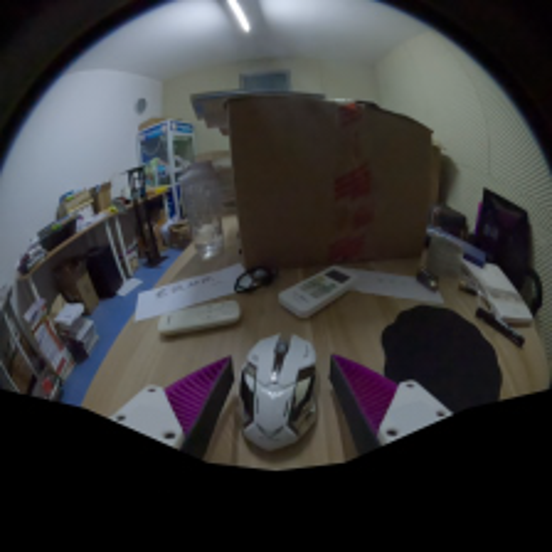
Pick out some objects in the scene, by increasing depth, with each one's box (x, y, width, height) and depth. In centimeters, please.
- white computer mouse: [239, 335, 76, 116], 15.9 cm
- white remote control: [158, 301, 84, 34], 27.4 cm
- white remote control: [278, 266, 77, 52], 29.7 cm
- cardboard box: [227, 96, 207, 173], 32.5 cm
- white paper sheet: [347, 269, 97, 34], 35.2 cm
- white paper sheet: [136, 264, 108, 56], 37.2 cm
- cardboard box: [170, 222, 20, 27], 233.2 cm

